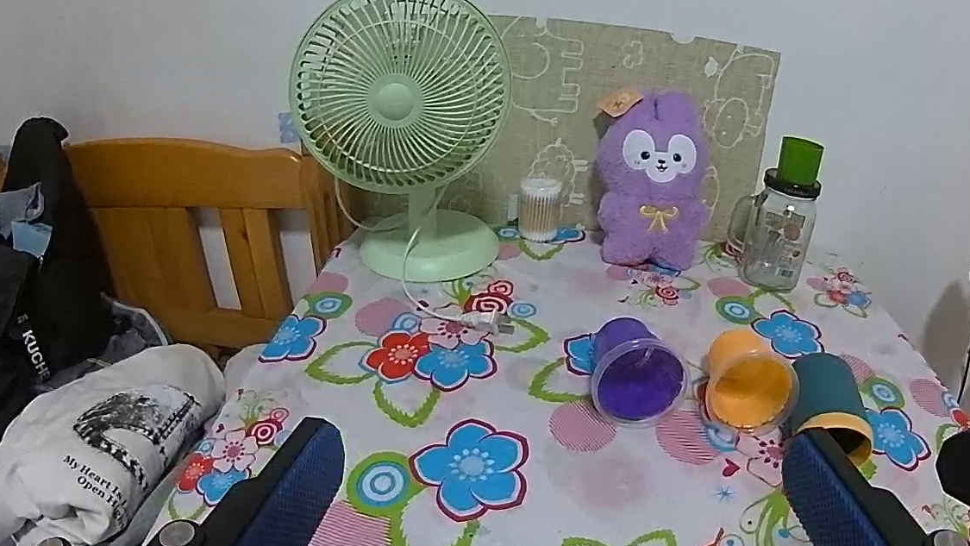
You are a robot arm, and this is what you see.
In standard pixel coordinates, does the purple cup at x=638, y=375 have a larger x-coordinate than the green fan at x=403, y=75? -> yes
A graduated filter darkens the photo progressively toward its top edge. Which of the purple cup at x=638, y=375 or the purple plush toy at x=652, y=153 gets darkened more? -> the purple plush toy
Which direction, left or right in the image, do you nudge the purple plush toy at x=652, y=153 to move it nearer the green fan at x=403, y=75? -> left
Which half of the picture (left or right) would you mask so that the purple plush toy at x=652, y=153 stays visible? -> left
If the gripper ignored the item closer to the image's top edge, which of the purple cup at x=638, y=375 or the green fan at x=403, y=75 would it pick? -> the purple cup
